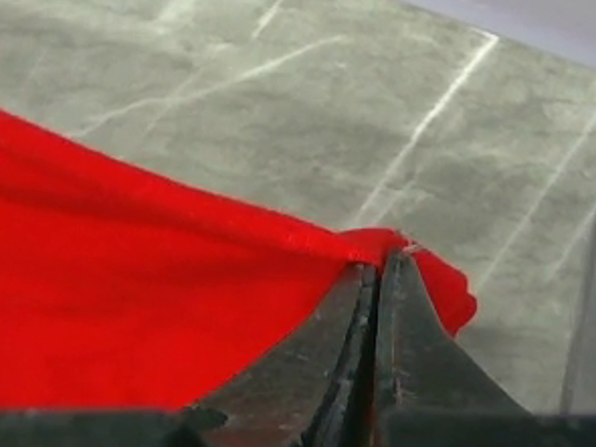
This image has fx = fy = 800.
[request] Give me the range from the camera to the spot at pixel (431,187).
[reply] 25.4 centimetres
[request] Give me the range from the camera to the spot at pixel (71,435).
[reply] 3.6 centimetres
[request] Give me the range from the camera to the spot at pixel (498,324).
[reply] 24.5 centimetres
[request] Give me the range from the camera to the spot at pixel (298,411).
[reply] 8.0 centimetres
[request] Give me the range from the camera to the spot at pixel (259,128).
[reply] 26.1 centimetres
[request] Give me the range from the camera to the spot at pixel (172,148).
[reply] 26.1 centimetres
